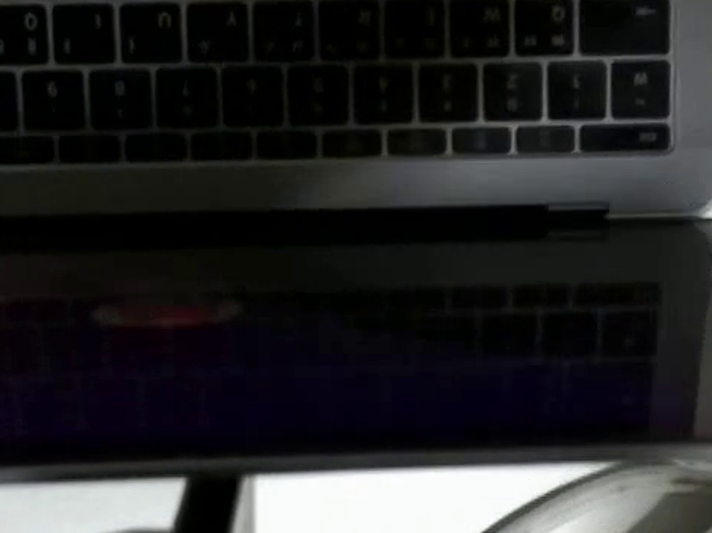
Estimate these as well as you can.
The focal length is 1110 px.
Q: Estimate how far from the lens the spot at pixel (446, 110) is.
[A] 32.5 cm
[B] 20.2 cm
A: [A] 32.5 cm
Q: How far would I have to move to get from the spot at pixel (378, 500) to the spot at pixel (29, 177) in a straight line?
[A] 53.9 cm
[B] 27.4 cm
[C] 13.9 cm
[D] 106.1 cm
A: [C] 13.9 cm
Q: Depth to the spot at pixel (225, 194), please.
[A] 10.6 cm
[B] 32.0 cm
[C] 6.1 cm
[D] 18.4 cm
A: [B] 32.0 cm
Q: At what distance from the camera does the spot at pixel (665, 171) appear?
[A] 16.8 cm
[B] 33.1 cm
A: [B] 33.1 cm
